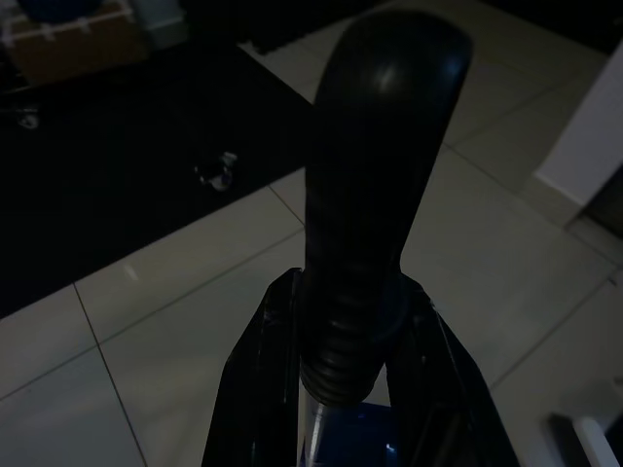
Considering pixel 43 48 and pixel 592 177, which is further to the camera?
pixel 43 48

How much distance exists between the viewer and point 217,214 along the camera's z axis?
3.316 feet

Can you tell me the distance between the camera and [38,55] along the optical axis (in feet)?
3.58

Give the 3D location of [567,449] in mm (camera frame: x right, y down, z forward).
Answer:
(443, 382, 673)

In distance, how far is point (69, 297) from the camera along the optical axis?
0.87 metres

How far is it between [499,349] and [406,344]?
83.6cm

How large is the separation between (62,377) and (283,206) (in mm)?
610

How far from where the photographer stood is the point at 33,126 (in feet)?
3.99

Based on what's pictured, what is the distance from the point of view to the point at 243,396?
0.06m

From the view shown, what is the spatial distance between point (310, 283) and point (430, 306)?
0.03 metres

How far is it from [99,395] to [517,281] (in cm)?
91.0

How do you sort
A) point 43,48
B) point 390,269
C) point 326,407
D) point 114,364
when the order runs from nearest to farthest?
point 390,269, point 326,407, point 114,364, point 43,48

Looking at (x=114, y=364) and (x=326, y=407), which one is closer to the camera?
(x=326, y=407)

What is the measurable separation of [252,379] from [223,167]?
0.96 meters

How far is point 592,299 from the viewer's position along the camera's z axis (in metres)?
0.85

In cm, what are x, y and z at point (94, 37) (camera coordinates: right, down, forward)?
(-62.6, -55.6, 110.8)

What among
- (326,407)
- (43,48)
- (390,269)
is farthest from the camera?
(43,48)

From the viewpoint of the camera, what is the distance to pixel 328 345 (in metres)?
0.08

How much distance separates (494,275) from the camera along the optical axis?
886mm

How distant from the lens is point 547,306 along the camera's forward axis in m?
0.84

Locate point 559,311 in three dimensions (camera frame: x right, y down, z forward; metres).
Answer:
(0.532, 0.174, 0.837)

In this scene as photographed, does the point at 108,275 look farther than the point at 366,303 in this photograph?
Yes

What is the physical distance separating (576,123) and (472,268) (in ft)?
1.27
